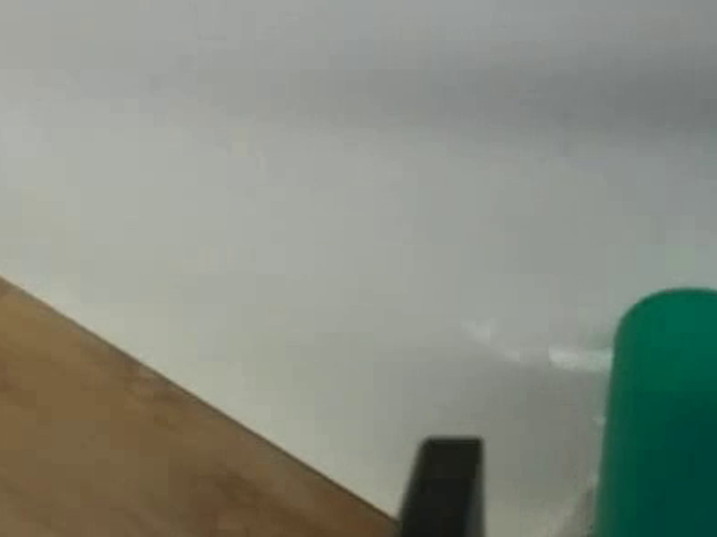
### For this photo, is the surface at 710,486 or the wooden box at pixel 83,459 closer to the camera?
Pretty sure it's the surface at 710,486.

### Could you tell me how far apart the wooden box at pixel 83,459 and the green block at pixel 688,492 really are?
They're about 0.110 metres apart.

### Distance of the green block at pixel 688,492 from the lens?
I'd estimate 0.205 metres.

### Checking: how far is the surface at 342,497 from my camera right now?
Its depth is about 0.281 metres.

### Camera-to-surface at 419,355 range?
0.252 metres, roughly.

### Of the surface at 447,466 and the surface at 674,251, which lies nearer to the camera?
The surface at 447,466, I think.

